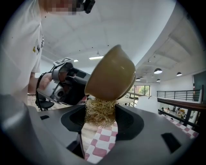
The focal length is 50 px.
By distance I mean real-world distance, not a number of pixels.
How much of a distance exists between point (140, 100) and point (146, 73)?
645.9 centimetres

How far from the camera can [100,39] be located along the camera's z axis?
2263 mm

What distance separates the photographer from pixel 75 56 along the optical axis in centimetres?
378.0

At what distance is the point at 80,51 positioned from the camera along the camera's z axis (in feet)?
10.76

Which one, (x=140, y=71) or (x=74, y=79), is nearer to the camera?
(x=74, y=79)

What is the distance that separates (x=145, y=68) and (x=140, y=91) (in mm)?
3350

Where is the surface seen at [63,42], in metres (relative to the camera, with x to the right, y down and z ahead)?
(-2.575, -2.546, 2.223)

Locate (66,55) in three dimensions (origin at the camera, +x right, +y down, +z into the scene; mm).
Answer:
(-3221, -2332, 3517)

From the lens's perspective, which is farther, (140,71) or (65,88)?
(140,71)

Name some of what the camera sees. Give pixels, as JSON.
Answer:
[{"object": "scrubber", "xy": [100, 113]}]

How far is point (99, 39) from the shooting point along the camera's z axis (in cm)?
222.7

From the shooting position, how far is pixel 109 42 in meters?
2.40

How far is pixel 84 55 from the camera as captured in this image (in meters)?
3.67

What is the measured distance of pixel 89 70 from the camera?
13.259ft

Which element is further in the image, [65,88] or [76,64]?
[76,64]

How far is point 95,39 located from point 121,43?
1497mm

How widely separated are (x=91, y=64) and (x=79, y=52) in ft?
4.52

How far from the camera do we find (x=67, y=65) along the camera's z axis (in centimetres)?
12.6
